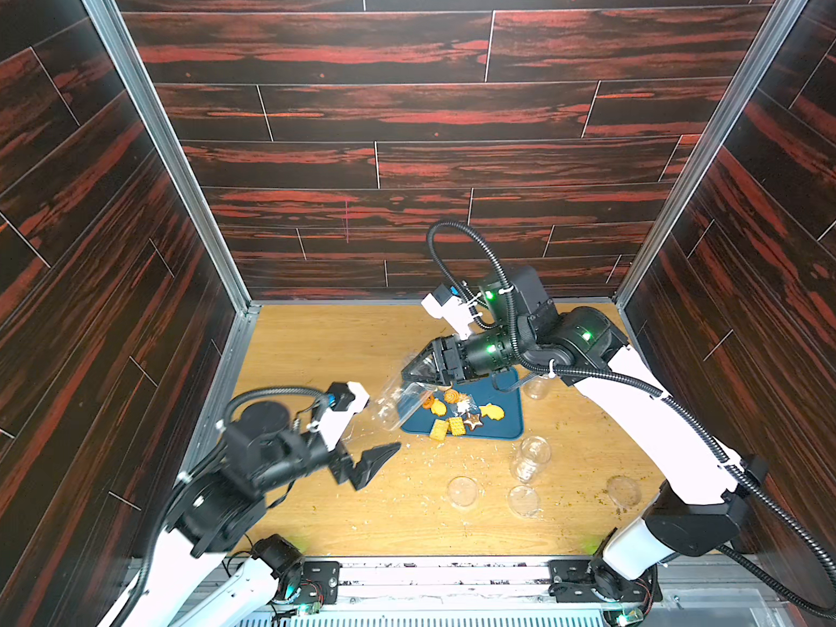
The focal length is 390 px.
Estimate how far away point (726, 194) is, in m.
0.84
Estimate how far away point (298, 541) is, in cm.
80.8
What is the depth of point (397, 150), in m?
0.87
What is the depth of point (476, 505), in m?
0.84
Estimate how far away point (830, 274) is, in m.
0.62
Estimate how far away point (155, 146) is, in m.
0.86
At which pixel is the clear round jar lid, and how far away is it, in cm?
(628, 496), 85.6 cm
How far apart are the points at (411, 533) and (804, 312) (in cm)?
81.2
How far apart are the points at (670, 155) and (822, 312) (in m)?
0.47
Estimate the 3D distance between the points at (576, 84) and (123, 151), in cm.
89.9
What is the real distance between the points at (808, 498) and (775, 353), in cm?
25.0
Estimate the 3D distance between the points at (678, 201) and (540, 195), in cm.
34.1
